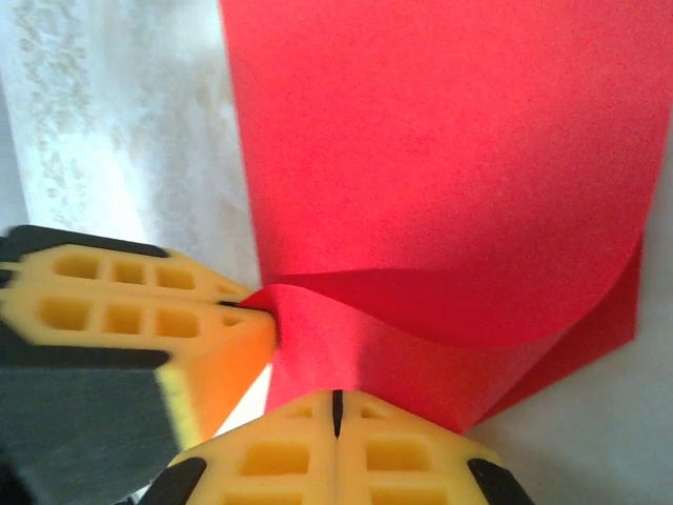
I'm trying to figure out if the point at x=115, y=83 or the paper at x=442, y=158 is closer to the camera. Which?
The paper at x=442, y=158 is closer to the camera.
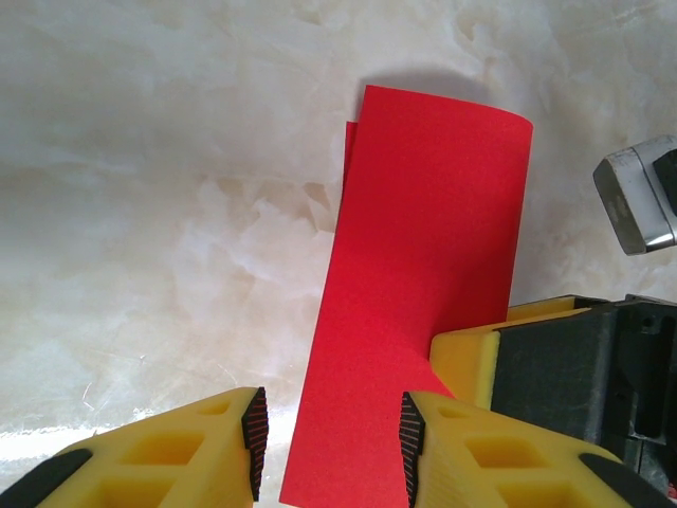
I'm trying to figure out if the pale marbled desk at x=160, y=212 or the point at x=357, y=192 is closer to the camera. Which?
The pale marbled desk at x=160, y=212 is closer to the camera.
